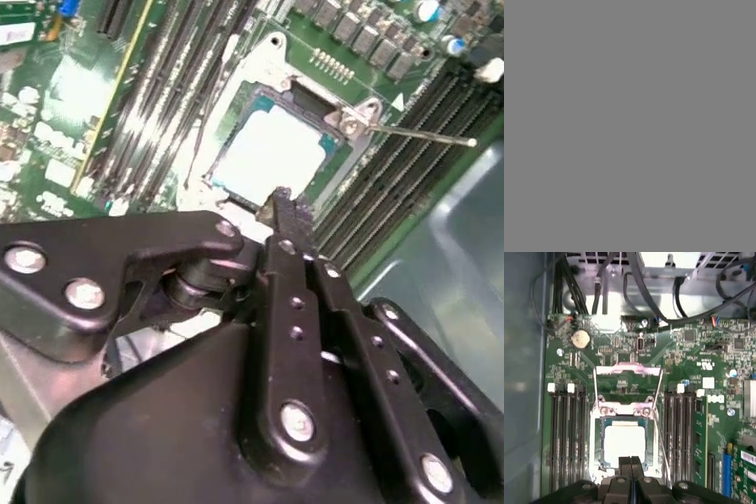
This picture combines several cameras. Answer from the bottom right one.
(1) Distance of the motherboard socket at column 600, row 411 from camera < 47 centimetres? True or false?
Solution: true
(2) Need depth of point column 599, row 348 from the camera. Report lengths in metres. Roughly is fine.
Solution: about 0.23 metres
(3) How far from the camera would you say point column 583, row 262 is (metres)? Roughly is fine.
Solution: about 0.24 metres
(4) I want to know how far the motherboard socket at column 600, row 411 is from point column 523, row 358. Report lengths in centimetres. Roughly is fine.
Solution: about 9 centimetres
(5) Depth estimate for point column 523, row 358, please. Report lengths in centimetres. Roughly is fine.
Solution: about 18 centimetres
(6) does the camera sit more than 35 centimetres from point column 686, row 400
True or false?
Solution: false
